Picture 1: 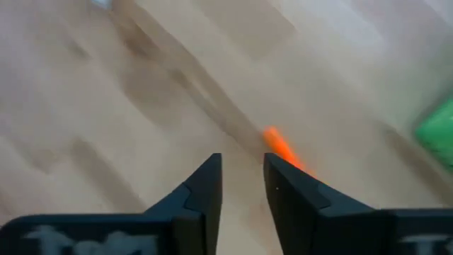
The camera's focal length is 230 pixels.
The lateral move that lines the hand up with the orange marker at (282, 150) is 3.2 cm to the right.
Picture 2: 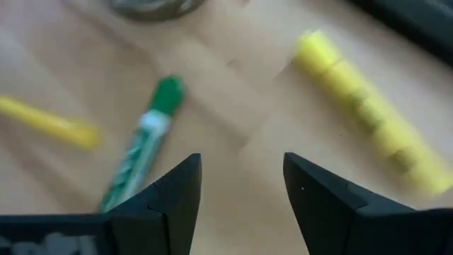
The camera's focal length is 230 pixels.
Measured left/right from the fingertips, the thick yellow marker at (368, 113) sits 7.7 cm to the right.
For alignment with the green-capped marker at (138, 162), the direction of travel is left.
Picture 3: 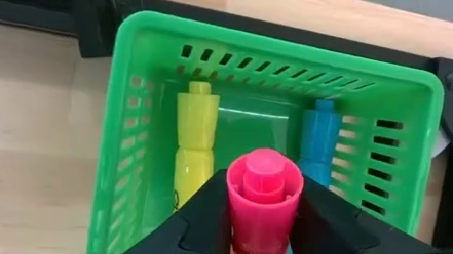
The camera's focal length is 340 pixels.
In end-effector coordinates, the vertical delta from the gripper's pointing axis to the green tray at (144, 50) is 4.1 cm up.
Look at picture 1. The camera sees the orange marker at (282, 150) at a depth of 17.3 cm.
